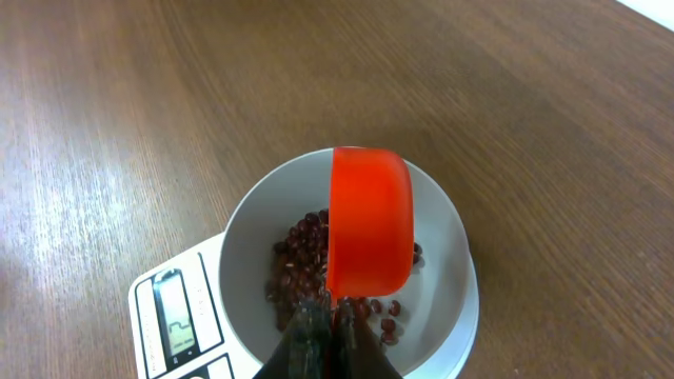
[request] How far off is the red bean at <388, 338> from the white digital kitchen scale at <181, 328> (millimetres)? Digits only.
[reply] 136
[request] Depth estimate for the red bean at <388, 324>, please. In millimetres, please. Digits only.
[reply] 184
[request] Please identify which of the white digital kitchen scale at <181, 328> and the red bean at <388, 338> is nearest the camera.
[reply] red bean
